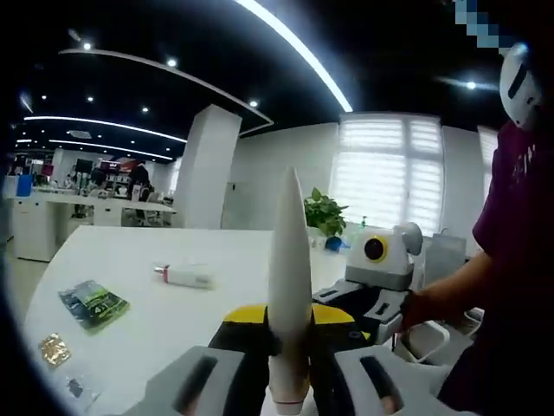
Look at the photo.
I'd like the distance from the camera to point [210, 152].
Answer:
Approximately 102.8 inches.
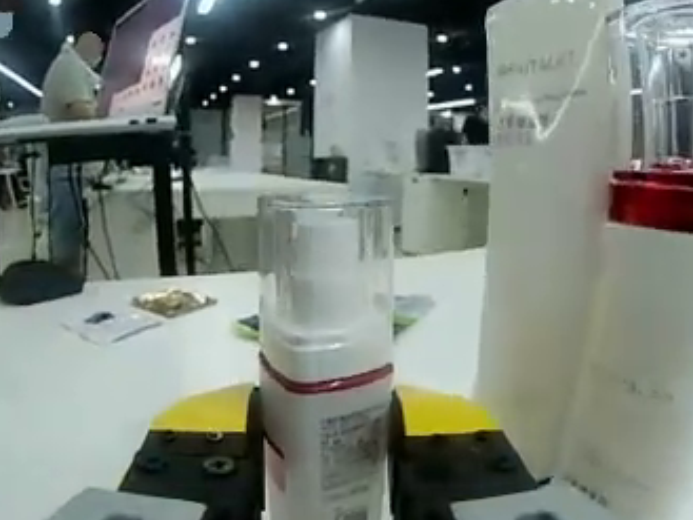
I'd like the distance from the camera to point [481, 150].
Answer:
Approximately 121.0 inches.
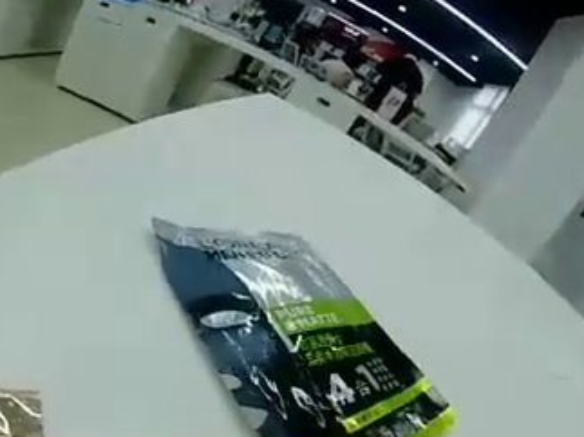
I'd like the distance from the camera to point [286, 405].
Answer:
Approximately 4.8 inches.
